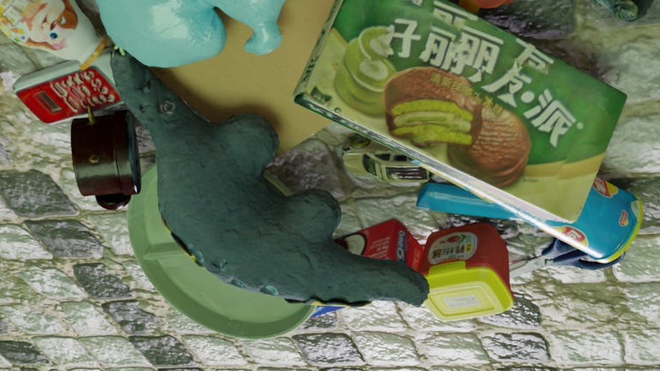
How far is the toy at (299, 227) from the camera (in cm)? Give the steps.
Endpoints: (115, 52), (368, 303)
Physical span ≈ 32.8 cm
Span in the image = √((368 − 115)² + (303 − 52)²) = 356 px
Focal length ≈ 800 px
Distance from the camera = focal length × physical span ÷ span in the image = 800 × 32.8 ÷ 356 = 73.7 cm
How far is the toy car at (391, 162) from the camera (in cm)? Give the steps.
Endpoints: (345, 142), (430, 180)
Physical span ≈ 8.8 cm
Span in the image = √((430 − 345)² + (180 − 142)²) = 93 px
Distance from the camera = focal length × physical span ÷ span in the image = 800 × 8.8 ÷ 93 = 75.7 cm
